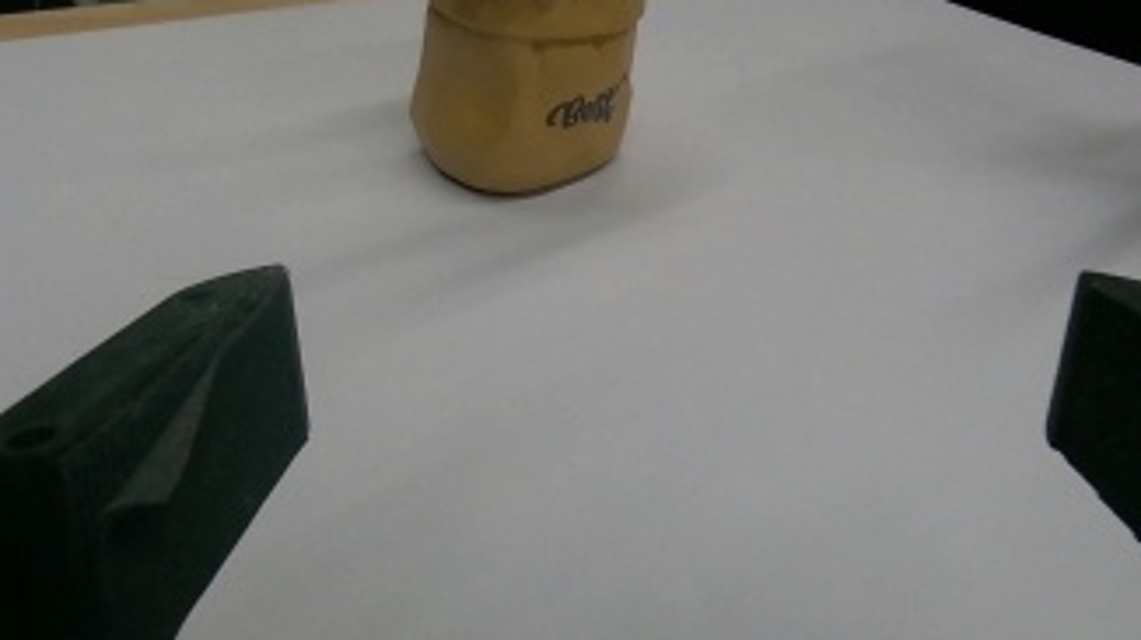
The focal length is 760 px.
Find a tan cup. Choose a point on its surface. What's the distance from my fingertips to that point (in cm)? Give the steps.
Where the fingertips would meet: pixel (664, 307), depth ~ 11.4 cm
Tan cup: pixel (523, 89), depth ~ 25.5 cm
Ahead = object depth - fingertip depth = 25.5 - 11.4 = 14.1 cm
Right of the fingertips ~ -3.5 cm
Down from the fingertips ~ -6.4 cm
Distance = sqrt(ahead**2 + right**2 + down**2) = sqrt(14.1**2 + (-3.5)**2 + (-6.4)**2) = 15.9 cm
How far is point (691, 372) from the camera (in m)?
0.21
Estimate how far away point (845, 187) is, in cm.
31.4
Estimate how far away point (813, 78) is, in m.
0.41
